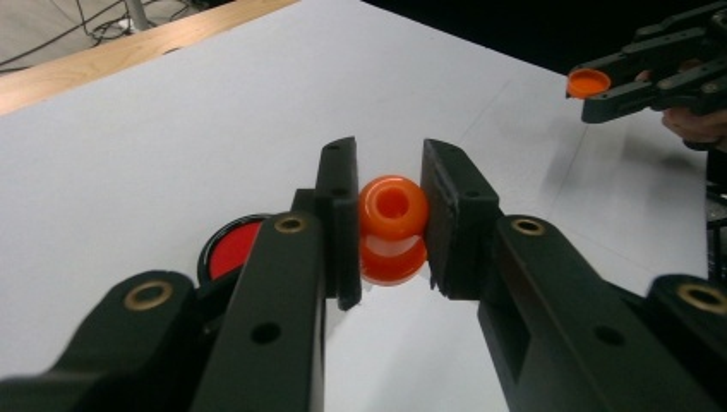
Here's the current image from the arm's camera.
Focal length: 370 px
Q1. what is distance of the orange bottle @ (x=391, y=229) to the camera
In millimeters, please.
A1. It's roughly 98 mm from the lens.

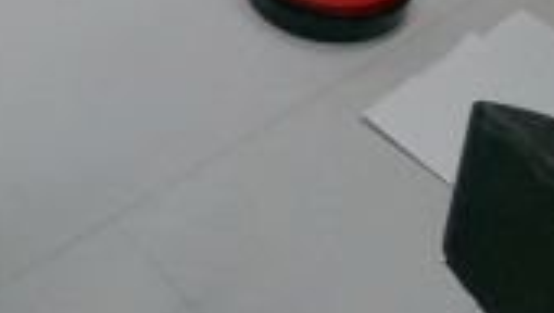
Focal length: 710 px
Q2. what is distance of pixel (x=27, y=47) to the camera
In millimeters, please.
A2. It's roughly 265 mm from the lens.

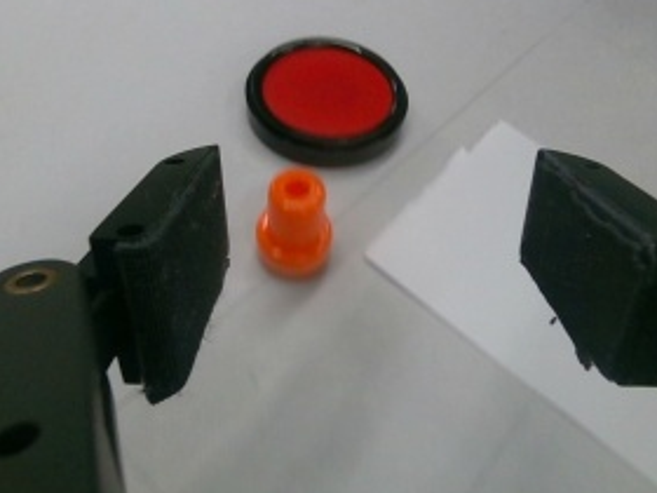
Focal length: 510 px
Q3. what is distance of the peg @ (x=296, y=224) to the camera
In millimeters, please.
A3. It's roughly 160 mm from the lens.

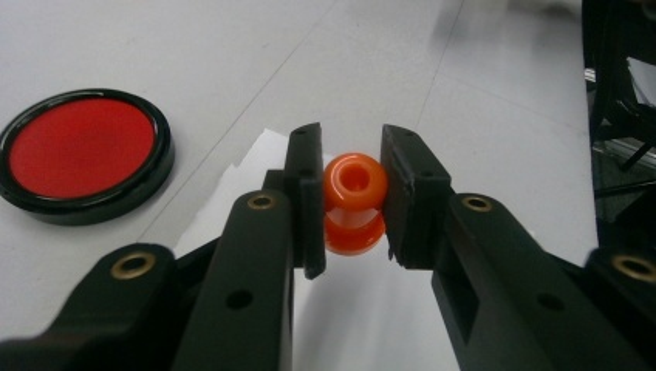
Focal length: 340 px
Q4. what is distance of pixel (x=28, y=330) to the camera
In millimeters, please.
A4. It's roughly 116 mm from the lens.

